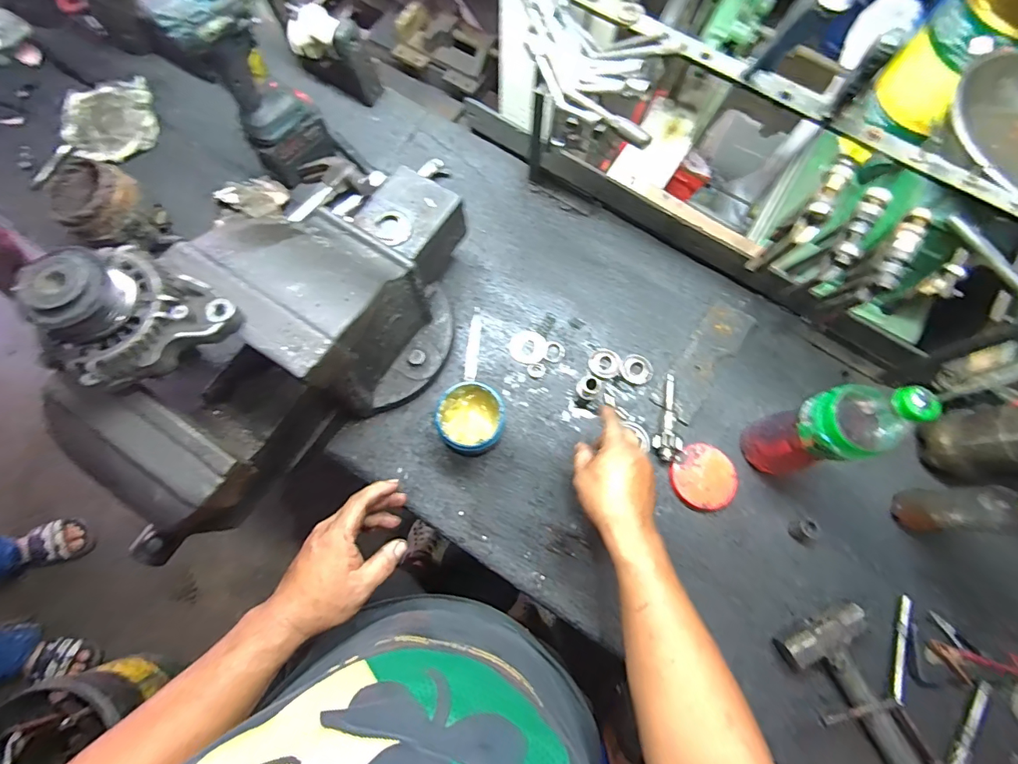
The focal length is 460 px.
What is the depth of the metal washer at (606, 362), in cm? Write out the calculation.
Edge pixels: (587, 362), (622, 362)
Real size ≈ 5.3 cm
Apparent size = 622 - 587 = 35 px
Distance from the camera = focal length × real size / apparent size = 460 × 5.3 / 35 = 69.7 cm
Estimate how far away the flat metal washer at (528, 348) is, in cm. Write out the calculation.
Edge pixels: (507, 348), (548, 348)
Real size ≈ 6.3 cm
Apparent size = 548 - 507 = 41 px
Distance from the camera = focal length × real size / apparent size = 460 × 6.3 / 41 = 70.7 cm
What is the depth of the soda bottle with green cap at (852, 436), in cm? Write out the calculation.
Edge pixels: (740, 445), (941, 403)
Real size ≈ 24.6 cm
Apparent size = √((941 - 740)² + (445 - 403)²) = 205 px
Distance from the camera = focal length × real size / apparent size = 460 × 24.6 / 205 = 55.2 cm
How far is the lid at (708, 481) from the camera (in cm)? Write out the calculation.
Edge pixels: (668, 476), (738, 476)
Real size ≈ 10.0 cm
Apparent size = 738 - 668 = 70 px
Distance from the camera = focal length × real size / apparent size = 460 × 10.0 / 70 = 65.7 cm
